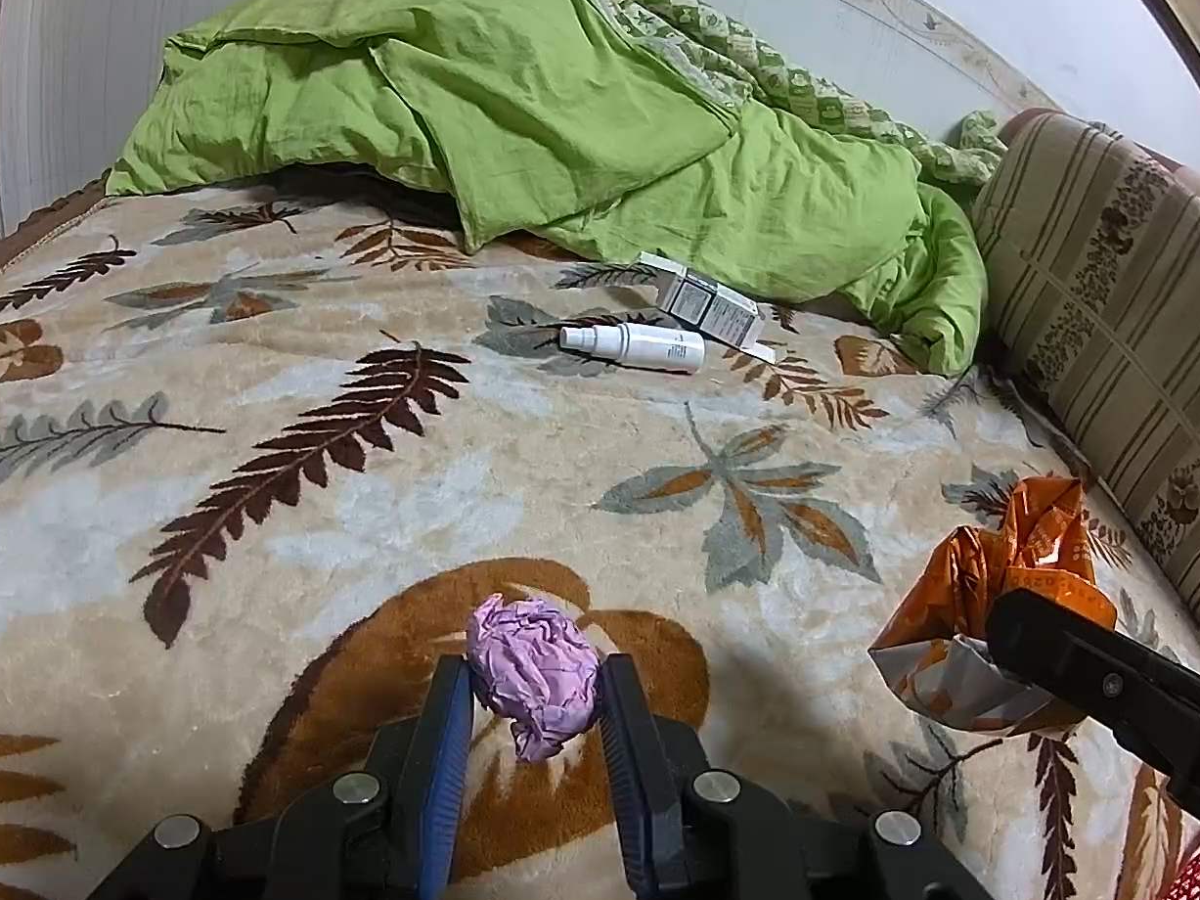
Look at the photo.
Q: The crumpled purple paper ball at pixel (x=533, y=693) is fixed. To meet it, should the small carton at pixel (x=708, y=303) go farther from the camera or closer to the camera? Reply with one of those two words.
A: Closer
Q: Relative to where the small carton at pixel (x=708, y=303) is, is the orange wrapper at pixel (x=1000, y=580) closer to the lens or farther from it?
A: Closer
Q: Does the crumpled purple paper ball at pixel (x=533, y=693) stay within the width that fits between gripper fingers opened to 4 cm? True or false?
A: True
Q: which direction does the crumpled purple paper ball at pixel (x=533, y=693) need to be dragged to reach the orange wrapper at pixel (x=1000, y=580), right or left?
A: Right
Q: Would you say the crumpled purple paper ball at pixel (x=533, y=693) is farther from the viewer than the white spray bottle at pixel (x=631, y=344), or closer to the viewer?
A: Closer
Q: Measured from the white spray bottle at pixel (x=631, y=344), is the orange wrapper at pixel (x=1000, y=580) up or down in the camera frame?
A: Down
